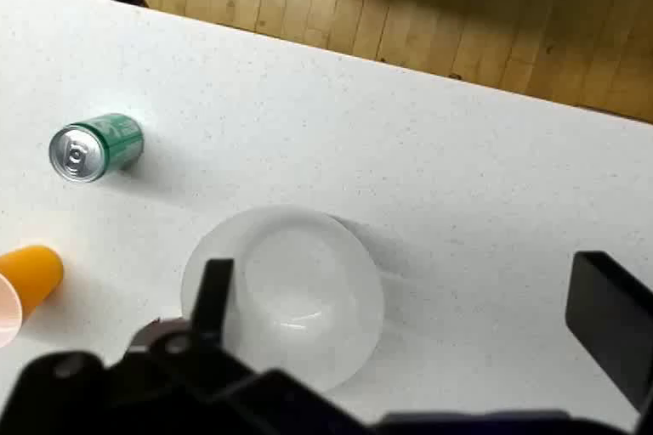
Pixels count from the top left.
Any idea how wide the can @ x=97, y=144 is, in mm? ~53 millimeters
